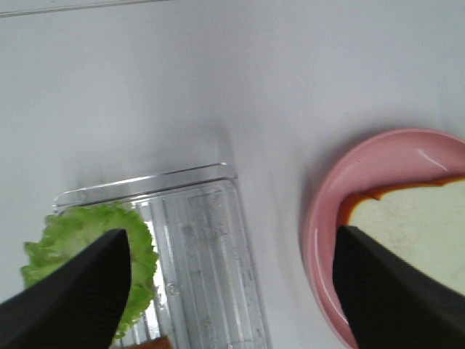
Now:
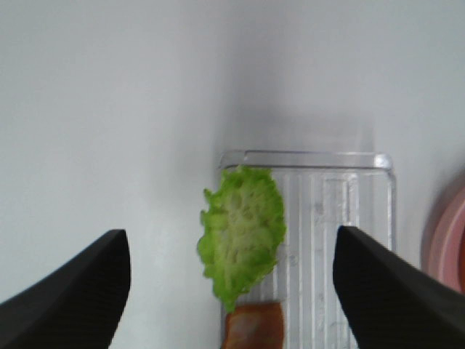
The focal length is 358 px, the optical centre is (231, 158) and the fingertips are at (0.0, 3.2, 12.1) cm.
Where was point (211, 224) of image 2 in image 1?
[41, 276]
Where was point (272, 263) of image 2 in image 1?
[149, 298]
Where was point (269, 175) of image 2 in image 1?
[120, 208]
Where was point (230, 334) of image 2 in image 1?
out of view
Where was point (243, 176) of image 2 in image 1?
[79, 217]
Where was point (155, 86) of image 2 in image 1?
out of view
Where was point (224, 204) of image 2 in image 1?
[64, 251]
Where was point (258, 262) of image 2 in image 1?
[132, 300]
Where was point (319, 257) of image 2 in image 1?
[198, 280]
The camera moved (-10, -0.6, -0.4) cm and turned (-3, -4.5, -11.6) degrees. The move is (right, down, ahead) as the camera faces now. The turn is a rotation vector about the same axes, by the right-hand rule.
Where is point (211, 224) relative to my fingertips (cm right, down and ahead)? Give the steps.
Same point in image 1: (41, 276)
Lens distortion: small
Corrected for the turn = (41, 276) rotated by (3, 4.5, 11.6) degrees = (61, 216)
Parallax in x = 61 - 211 = -150 px
Pixels from centre = 61 - 231 = -170 px
Depth = (focal length * move right - pixels from centre * move ahead) / parallax = (358 * (-10) - (-170) * (-0.4)) / (-150) = (-3580 - 68) / (-150) = -3648 / (-150) = 24.3 cm
Right of the camera = (x - centre x) * depth / focal length = (211 - 231) * 24.3 / 358 = -1.4 cm
Down from the camera = (y - centre y) * depth / focal length = (224 - 158) * 24.3 / 358 = 4.5 cm
From the fingertips = (right, down, depth) - fingertips = (-1.4, 4.5, 24.3) - (0.0, 3.2, 12.1) = (-1.4, 1.3, 12.2) cm
Is that point where the fingertips would close? no
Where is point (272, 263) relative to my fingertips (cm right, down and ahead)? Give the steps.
Same point in image 1: (149, 298)
Lens distortion: small
Corrected for the turn = (149, 298) rotated by (3, 4.5, 11.6) degrees = (156, 259)
Parallax in x = 156 - 272 = -116 px
Pixels from centre = 156 - 231 = -75 px
Depth = (focal length * move right - pixels from centre * move ahead) / parallax = (358 * (-10) - (-75) * (-0.4)) / (-116) = (-3580 - 30) / (-116) = -3610 / (-116) = 31.1 cm
Right of the camera = (x - centre x) * depth / focal length = (272 - 231) * 31.1 / 358 = 3.6 cm
Down from the camera = (y - centre y) * depth / focal length = (263 - 158) * 31.1 / 358 = 9.1 cm
From the fingertips = (right, down, depth) - fingertips = (3.6, 9.1, 31.1) - (0.0, 3.2, 12.1) = (3.6, 5.9, 19.0) cm
Is that point where the fingertips would close? no
